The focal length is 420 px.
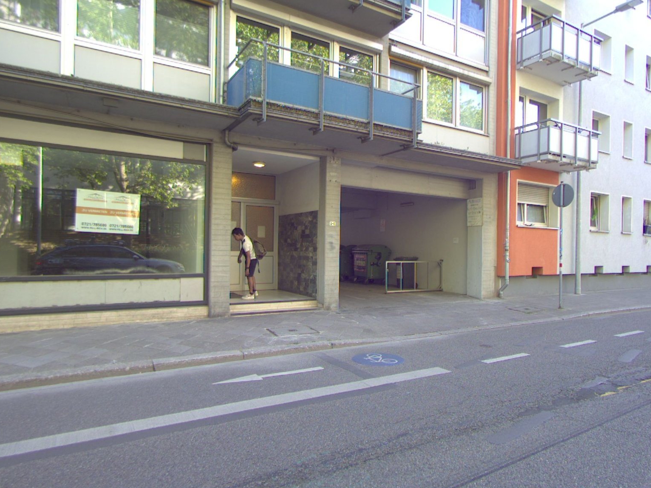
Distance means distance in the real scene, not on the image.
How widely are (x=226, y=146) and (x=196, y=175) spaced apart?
93 cm

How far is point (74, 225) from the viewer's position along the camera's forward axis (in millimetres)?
7058

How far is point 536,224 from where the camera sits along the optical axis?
1324 cm

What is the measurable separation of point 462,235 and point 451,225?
0.52 m

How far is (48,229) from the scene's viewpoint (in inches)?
729

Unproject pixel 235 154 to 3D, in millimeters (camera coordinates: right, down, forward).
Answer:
(-2050, -1942, 9468)

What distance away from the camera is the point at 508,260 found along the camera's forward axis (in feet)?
41.1

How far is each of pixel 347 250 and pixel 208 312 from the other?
358 inches

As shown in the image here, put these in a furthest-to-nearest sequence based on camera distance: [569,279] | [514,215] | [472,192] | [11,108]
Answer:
1. [569,279]
2. [514,215]
3. [472,192]
4. [11,108]

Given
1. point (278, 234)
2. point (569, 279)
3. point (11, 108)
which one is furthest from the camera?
point (569, 279)

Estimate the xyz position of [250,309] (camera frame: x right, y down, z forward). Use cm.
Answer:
(-152, 129, 851)

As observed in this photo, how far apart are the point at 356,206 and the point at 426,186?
5579 millimetres

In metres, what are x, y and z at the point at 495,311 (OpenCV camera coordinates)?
(3.99, 1.53, 9.84)

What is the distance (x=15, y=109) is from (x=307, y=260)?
6081 mm

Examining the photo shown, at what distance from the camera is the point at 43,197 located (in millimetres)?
16715

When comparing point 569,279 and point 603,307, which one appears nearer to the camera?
point 603,307

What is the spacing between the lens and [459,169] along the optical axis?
11689 mm

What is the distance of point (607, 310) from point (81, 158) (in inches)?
495

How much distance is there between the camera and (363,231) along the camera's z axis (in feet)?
56.7

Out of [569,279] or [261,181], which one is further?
[569,279]

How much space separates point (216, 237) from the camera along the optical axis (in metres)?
8.19

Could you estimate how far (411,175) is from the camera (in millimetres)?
11512

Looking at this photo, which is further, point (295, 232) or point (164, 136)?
point (295, 232)
